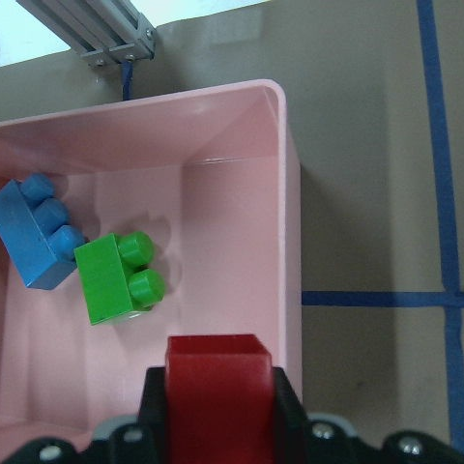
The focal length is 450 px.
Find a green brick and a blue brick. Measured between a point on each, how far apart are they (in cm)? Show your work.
Green brick: pixel (123, 289), depth: about 33.7 cm
Blue brick: pixel (30, 219), depth: about 38.6 cm
Gap across the image: about 10.1 cm
Depth gap = 38.6 - 33.7 = 4.9 cm
Straight-line distance = sqrt(gap across the image^2 + depth gap^2) = sqrt(10.1^2 + 4.9^2) = 11.2 cm
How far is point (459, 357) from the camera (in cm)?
27.6
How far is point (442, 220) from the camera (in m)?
0.292
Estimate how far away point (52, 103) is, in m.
0.443
